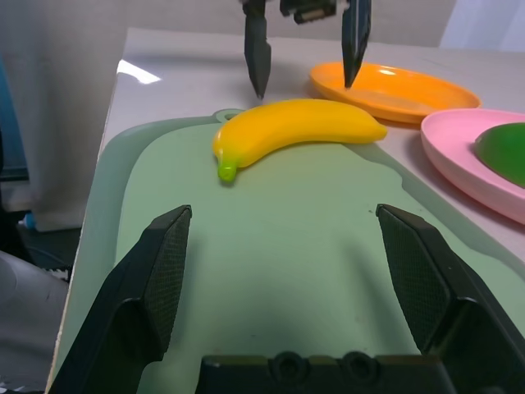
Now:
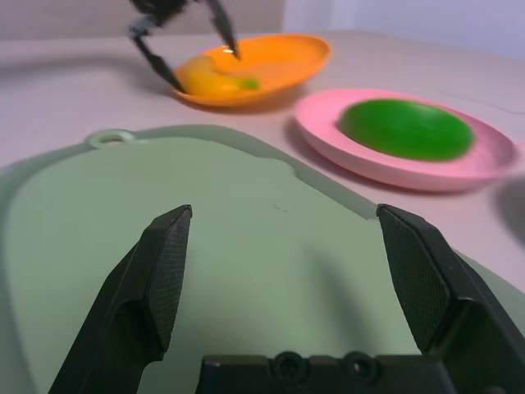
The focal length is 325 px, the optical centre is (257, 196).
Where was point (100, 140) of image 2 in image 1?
[226, 117]
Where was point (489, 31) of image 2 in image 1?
out of view
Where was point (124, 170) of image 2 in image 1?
hidden
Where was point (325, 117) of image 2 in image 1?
[459, 137]
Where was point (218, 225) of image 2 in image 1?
[305, 211]
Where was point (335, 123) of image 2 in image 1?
[469, 146]
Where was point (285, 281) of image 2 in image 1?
[355, 281]
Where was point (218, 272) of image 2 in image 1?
[290, 252]
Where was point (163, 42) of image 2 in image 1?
[308, 44]
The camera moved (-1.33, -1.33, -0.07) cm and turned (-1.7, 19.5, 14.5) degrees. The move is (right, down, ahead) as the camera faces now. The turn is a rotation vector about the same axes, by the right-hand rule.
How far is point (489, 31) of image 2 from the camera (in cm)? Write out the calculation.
In image 1: out of view, so can't triangulate
Estimated depth: about 70.9 cm
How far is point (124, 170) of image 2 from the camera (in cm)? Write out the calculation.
In image 1: hidden, so can't triangulate
Estimated depth: about 23.3 cm
